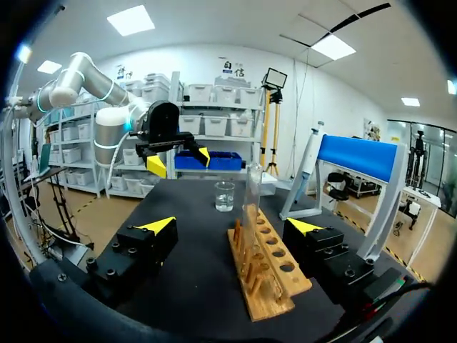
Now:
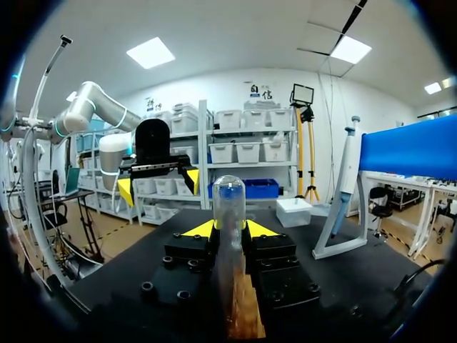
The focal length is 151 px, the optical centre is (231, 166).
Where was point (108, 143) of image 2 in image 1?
[108, 118]
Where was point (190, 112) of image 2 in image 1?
[162, 82]
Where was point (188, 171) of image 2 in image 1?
[200, 149]
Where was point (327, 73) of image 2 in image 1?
[303, 62]
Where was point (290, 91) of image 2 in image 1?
[263, 73]
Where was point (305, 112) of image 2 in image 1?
[274, 94]
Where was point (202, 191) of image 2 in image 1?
[168, 162]
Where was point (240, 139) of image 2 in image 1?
[208, 112]
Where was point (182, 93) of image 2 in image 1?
[154, 63]
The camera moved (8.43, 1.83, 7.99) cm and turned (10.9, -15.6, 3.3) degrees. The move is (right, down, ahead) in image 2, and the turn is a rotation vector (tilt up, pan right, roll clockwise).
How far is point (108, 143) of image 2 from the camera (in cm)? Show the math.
Match in image 1: (108, 118)
Lens distortion: too large to triangulate
Depth ≈ 29.8 cm
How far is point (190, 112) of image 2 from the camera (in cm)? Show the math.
Match in image 1: (162, 82)
Lens distortion: too large to triangulate
Depth ≈ 192.5 cm
